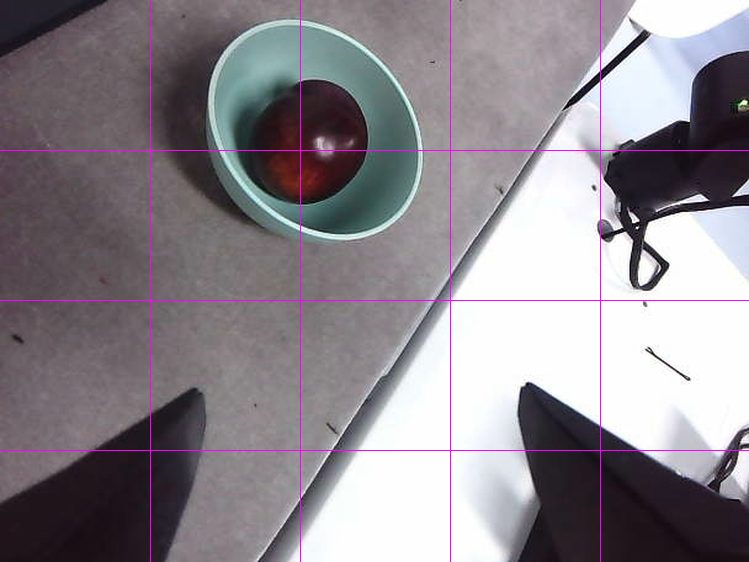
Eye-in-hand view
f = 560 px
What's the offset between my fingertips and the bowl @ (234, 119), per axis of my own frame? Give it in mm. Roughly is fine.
74 left / 39 up / 218 forward
